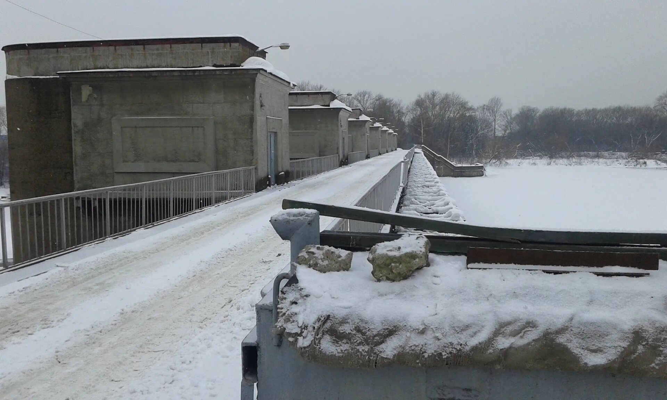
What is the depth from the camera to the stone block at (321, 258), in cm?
286.9
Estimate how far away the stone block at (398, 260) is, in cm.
271.9
